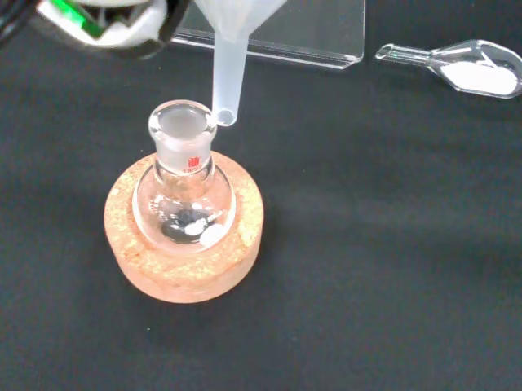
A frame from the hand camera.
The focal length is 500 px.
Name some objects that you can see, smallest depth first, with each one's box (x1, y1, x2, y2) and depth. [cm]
clear glass flask: [132, 100, 236, 254]; 23.1 cm
cork ring stand: [104, 152, 263, 303]; 23.2 cm
clear glass flask: [375, 40, 522, 99]; 35.7 cm
clear plastic tray: [173, 0, 365, 69]; 37.0 cm

